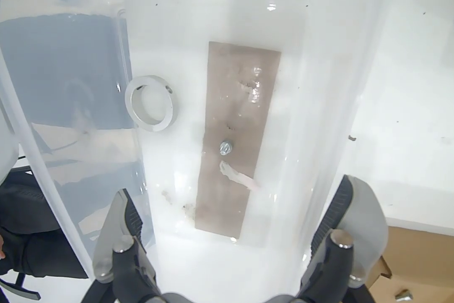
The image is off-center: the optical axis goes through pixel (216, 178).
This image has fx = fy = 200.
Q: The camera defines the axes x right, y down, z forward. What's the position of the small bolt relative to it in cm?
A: [0.0, -3.0, 20.4]
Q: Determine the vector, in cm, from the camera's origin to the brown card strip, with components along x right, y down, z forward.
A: [1.2, -7.6, 17.5]
